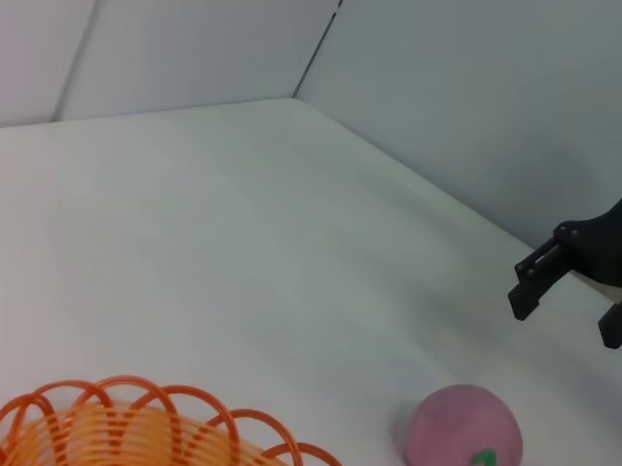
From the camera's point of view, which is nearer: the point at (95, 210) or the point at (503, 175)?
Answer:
point at (95, 210)
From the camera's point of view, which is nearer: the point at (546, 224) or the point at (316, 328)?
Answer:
point at (316, 328)
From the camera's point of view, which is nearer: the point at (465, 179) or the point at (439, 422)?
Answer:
point at (439, 422)
